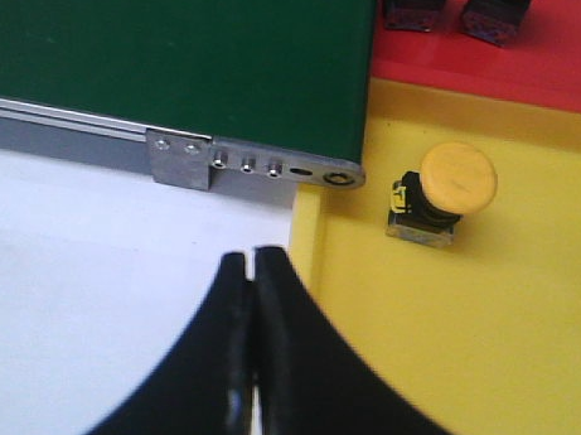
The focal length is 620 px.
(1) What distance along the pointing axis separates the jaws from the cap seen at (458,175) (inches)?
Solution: 7.0 inches.
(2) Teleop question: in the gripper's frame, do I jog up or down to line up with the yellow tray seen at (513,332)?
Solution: Down.
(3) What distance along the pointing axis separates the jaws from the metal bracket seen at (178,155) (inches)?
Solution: 8.1 inches.
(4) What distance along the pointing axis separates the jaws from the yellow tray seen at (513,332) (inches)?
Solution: 7.4 inches.
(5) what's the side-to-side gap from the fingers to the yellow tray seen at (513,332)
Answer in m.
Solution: 0.142 meters right.
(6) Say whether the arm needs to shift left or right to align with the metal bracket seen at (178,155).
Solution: Left.
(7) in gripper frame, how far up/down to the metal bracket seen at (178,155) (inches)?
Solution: 2.3 inches down.
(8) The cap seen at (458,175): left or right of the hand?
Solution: Right.
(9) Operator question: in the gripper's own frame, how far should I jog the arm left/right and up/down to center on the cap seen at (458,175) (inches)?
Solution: 3.8 inches right, 2.2 inches down.
